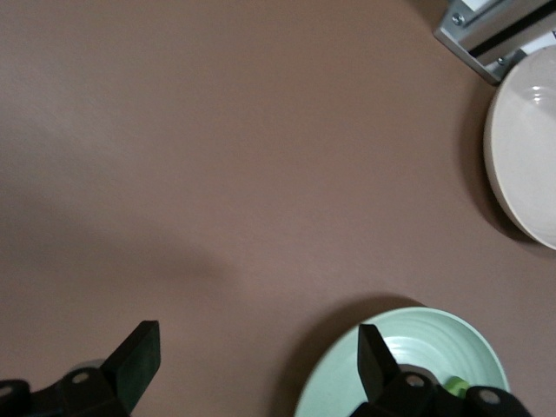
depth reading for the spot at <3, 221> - 21.7 cm
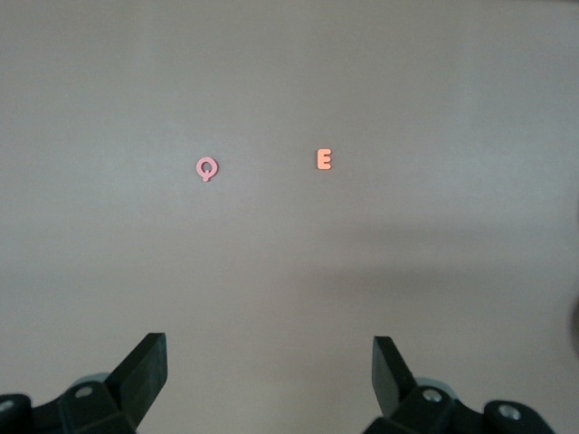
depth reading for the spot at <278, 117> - 56.5 cm
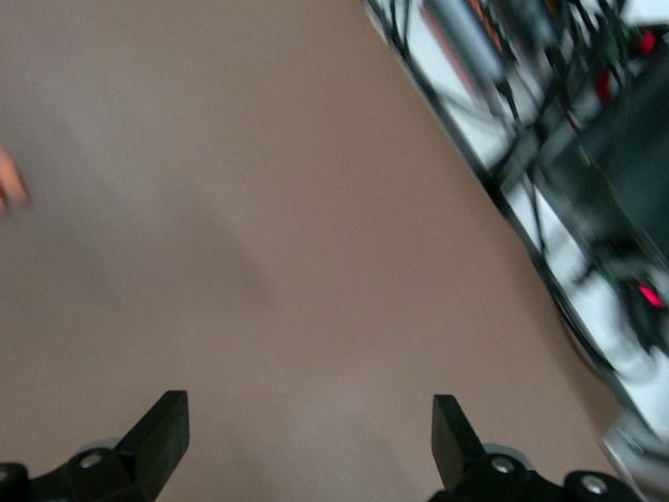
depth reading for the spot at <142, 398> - 24.5 cm
